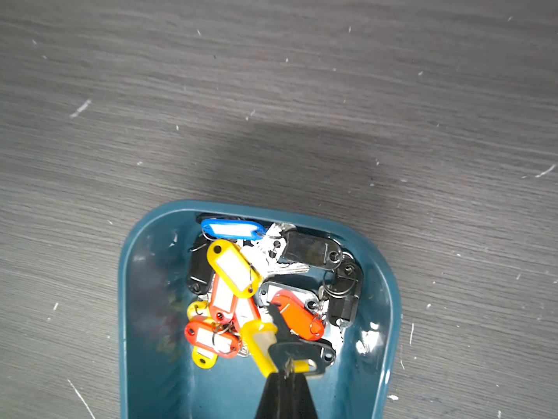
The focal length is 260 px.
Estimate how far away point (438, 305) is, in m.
0.197
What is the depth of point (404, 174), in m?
0.184
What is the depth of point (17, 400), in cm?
29.9
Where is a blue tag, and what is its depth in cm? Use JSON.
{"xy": [220, 228], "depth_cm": 18.0}
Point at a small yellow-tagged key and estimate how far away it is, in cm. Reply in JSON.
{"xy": [228, 262], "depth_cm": 19.2}
